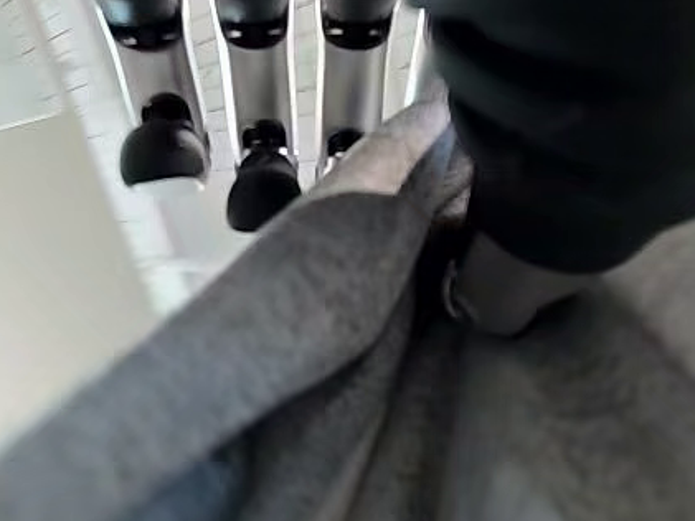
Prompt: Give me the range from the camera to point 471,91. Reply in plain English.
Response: It's roughly 62 mm from the lens.

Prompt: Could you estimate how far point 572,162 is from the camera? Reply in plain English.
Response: Estimated at 61 mm.

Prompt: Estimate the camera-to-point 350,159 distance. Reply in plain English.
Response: The depth is 85 mm.

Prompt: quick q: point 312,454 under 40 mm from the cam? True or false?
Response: false

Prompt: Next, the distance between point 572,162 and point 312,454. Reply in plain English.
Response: 47 mm or so.

